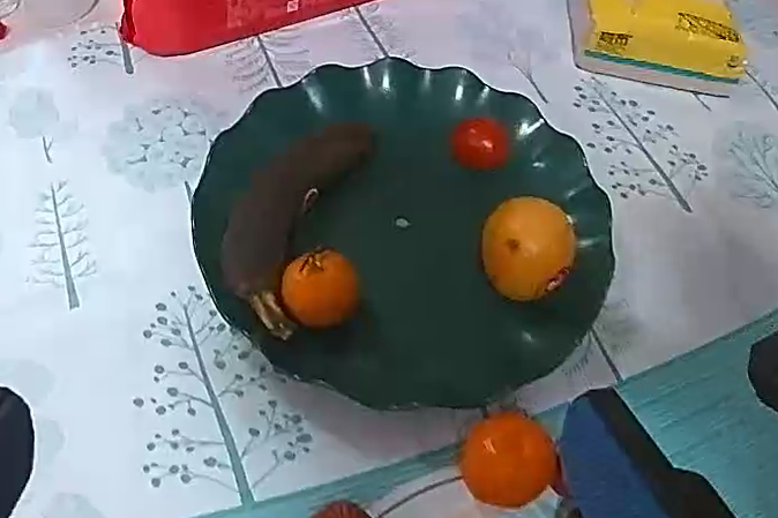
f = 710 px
Question: If someone assumed the small orange at pixel column 315, row 284 was exactly as large as the dark green plate at pixel column 431, row 336, would they overestimate or underestimate the size of the small orange at pixel column 315, row 284?
Answer: overestimate

Question: Suppose a life-size photo of the small orange at pixel column 315, row 284 is scaled to the real-world size of the dark green plate at pixel column 431, row 336. Does it get enlarged?
Answer: yes

